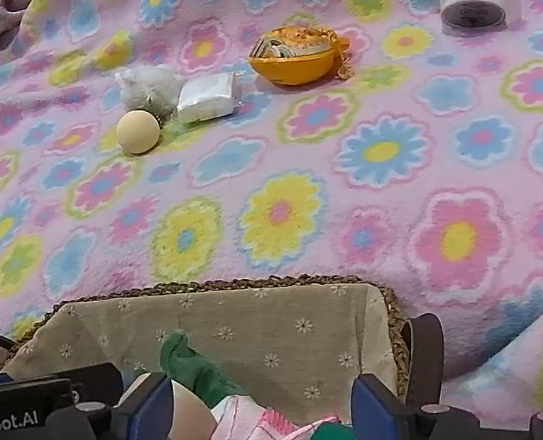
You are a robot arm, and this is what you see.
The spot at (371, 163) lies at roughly 35.3 cm from the camera.
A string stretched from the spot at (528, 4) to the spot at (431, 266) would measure 32.8 cm.
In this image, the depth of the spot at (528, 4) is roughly 44.5 cm.
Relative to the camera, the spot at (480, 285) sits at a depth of 26.9 cm.
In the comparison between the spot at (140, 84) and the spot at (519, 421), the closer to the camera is the spot at (519, 421).
